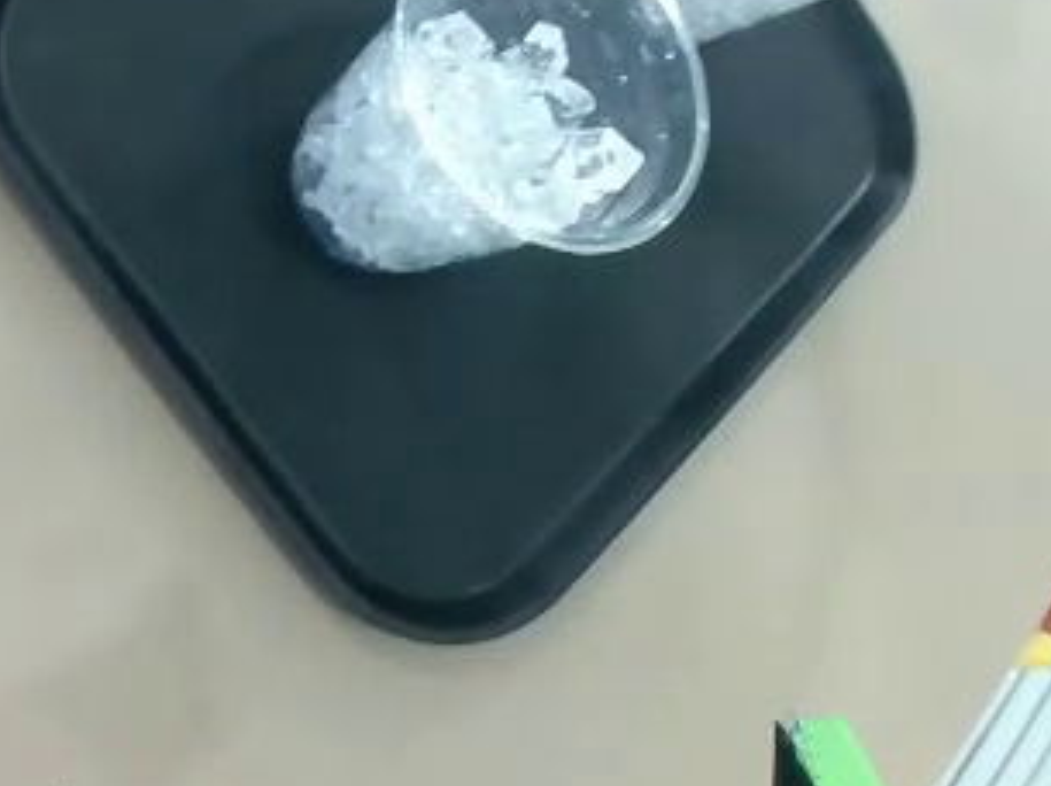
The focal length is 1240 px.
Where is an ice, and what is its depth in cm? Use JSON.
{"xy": [525, 170], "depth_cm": 31.7}
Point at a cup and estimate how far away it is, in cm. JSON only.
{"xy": [525, 101], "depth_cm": 31.9}
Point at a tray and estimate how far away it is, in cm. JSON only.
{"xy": [449, 432], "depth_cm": 39.8}
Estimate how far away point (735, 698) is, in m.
0.451
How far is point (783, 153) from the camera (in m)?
0.480
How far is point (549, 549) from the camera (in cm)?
41.2
